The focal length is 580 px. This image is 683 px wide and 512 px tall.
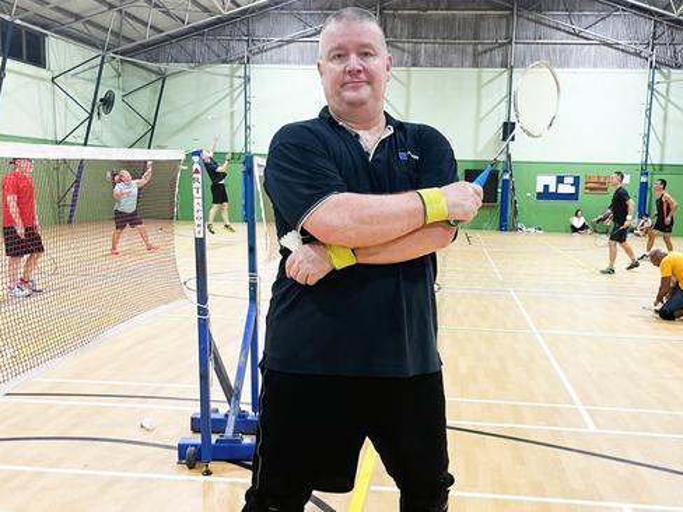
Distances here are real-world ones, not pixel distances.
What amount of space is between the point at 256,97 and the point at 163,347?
19.6m

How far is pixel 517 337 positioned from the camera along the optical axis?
723 centimetres

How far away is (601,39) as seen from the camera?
73.7 ft

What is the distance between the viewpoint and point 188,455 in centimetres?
381

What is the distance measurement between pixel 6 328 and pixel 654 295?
9958 millimetres

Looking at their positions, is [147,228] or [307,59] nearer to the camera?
[147,228]

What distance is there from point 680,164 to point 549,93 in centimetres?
2067

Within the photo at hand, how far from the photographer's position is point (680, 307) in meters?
8.14

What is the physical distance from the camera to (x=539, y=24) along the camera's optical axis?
2285 centimetres

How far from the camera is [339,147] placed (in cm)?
185

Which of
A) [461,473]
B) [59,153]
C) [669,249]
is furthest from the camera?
[669,249]

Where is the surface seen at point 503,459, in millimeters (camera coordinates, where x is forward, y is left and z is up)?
(3947, -1116, -1404)

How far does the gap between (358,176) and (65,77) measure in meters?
21.9

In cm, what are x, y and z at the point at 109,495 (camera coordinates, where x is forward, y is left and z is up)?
(351, 136, -141)

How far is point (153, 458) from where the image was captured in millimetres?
3977

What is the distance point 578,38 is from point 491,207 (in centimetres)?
750

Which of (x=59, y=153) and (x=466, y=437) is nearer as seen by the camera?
(x=59, y=153)

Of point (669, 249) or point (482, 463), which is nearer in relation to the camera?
point (482, 463)

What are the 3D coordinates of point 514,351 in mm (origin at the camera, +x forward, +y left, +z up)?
(6598, -1997, -1106)

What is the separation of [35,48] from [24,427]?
18663mm

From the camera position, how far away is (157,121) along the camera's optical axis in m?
25.5

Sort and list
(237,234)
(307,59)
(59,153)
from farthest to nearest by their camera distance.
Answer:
(307,59)
(237,234)
(59,153)

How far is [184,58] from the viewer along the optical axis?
2522cm
